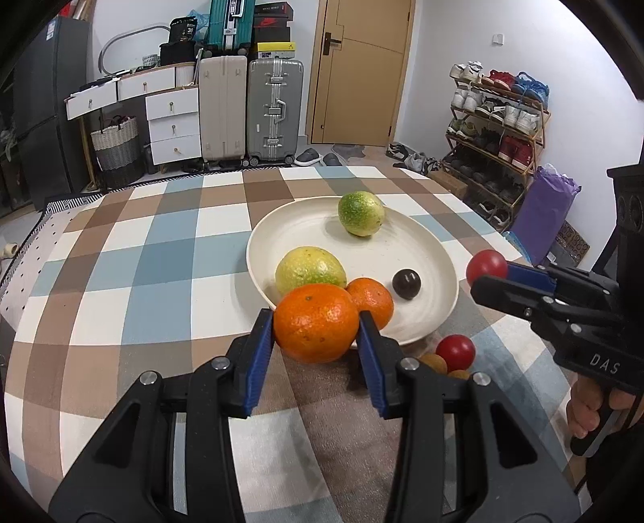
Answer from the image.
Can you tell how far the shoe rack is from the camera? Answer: 111.5 cm
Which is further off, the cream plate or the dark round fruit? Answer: The cream plate
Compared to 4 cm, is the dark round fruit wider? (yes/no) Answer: No
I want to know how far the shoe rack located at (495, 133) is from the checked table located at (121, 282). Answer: 180.0 cm
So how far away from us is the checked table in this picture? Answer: 19.0 cm
